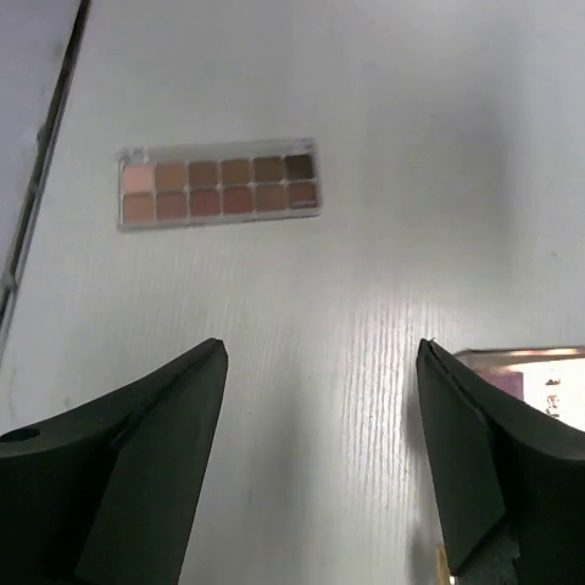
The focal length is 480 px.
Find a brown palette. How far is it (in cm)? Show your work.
Position in the image: (244, 182)
Edges: (120, 190), (317, 178)
Size in the image = sqrt((317 - 120)^2 + (190 - 178)^2) = 197 px
Real size: about 12.7 cm
Depth = focal length * real size / size in the image = 480 * 12.7 / 197 = 30.9 cm
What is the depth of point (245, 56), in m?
0.34
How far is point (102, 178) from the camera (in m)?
0.31
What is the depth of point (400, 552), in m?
0.28
